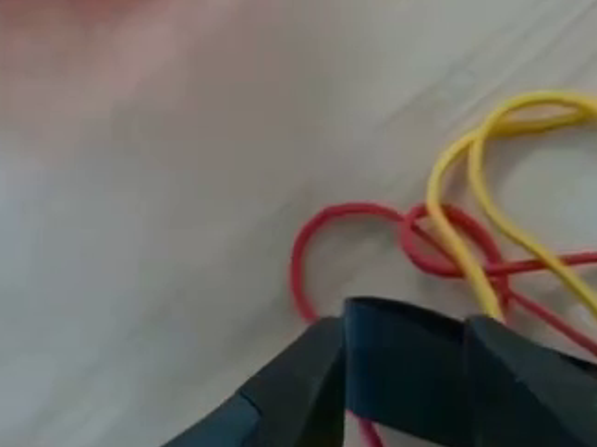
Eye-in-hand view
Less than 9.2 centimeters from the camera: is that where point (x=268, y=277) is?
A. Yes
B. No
B
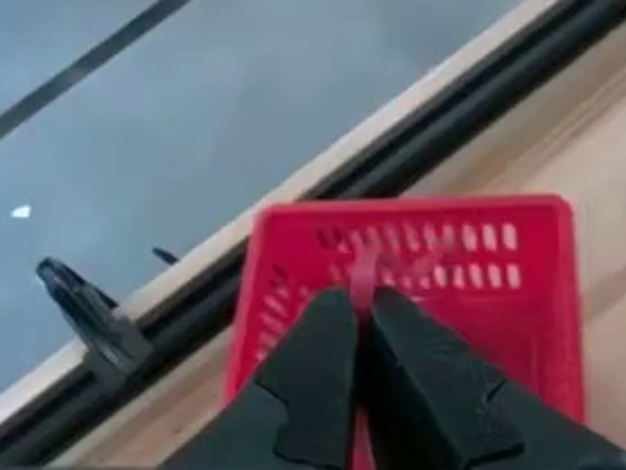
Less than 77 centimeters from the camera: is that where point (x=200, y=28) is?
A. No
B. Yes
A
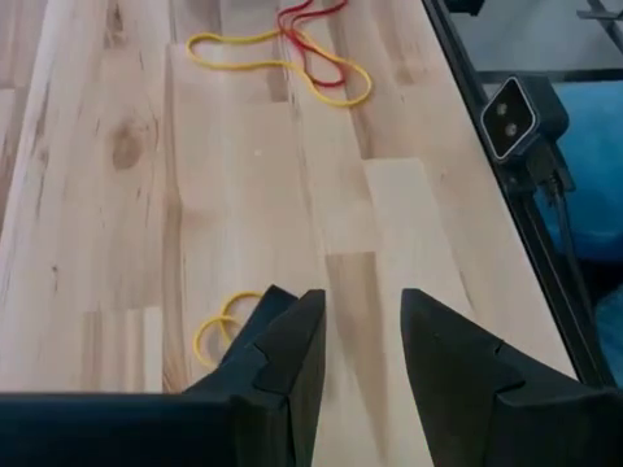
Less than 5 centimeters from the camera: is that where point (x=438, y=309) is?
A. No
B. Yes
A
